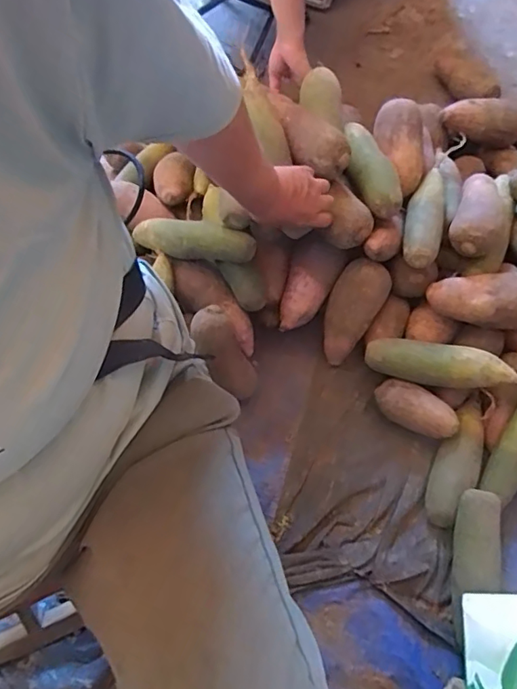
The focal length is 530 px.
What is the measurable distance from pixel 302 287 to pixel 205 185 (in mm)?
218

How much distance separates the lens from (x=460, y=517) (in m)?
0.65

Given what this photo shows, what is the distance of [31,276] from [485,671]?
56.0 cm

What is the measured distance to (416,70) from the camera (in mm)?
1106

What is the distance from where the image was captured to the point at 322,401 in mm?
791

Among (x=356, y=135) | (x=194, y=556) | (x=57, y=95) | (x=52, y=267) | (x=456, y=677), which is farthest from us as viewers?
(x=356, y=135)

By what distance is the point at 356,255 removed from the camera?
0.77 m

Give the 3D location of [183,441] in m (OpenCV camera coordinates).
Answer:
(-0.054, 0.069, 0.380)

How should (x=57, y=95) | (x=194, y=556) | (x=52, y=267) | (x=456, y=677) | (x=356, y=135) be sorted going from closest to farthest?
(x=57, y=95)
(x=52, y=267)
(x=194, y=556)
(x=456, y=677)
(x=356, y=135)

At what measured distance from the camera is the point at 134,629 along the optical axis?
1.033 ft

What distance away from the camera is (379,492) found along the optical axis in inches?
28.48

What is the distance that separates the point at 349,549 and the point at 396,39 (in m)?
1.06

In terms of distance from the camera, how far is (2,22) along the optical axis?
0.544 ft

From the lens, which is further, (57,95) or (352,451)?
(352,451)

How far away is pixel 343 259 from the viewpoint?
0.78 m

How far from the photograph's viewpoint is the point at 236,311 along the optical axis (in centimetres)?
76.3

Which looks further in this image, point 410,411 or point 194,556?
point 410,411

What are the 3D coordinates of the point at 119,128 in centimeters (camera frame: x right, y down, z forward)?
(-6.9, -10.8, 26.1)

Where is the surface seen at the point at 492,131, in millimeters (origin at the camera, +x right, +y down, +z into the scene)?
(399, -364, 890)

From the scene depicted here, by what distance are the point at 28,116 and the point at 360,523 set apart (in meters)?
0.64

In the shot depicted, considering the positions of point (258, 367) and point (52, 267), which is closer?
point (52, 267)

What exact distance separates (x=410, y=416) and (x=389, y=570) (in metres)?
0.20

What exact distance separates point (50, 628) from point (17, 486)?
480 millimetres
